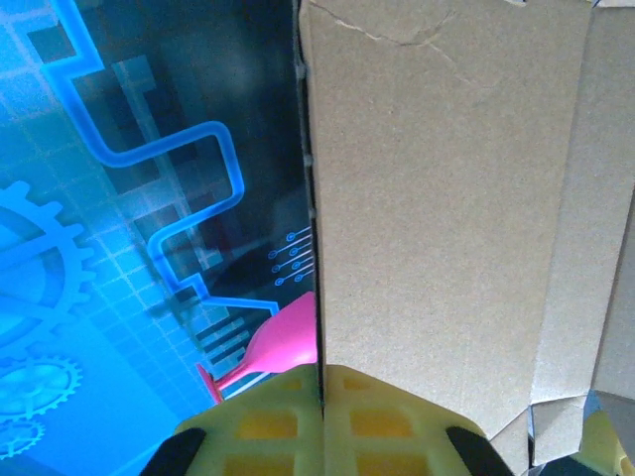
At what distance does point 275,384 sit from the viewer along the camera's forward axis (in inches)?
3.10

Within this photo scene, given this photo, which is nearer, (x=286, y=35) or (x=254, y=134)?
(x=286, y=35)

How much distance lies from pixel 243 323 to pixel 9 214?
41.4 centimetres

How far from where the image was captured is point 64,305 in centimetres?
49.2

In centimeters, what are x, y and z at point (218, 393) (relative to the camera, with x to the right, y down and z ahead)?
(-11.3, 17.0, 43.5)

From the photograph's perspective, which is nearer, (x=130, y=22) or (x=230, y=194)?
(x=130, y=22)

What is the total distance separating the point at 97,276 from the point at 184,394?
13.81 inches

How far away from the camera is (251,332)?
0.75 metres

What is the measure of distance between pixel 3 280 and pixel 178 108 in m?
0.27

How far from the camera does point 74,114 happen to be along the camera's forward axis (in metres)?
0.38

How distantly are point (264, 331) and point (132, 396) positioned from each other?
34.0 centimetres

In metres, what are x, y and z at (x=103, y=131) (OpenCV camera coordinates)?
(-0.224, -0.115, 0.401)

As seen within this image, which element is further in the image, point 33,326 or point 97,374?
point 97,374

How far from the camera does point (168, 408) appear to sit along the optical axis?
733 mm

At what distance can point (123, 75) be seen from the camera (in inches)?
15.08

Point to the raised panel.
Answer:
(446, 199)

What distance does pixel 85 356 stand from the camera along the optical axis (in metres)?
0.56

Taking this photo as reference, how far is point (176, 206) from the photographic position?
19.75 inches
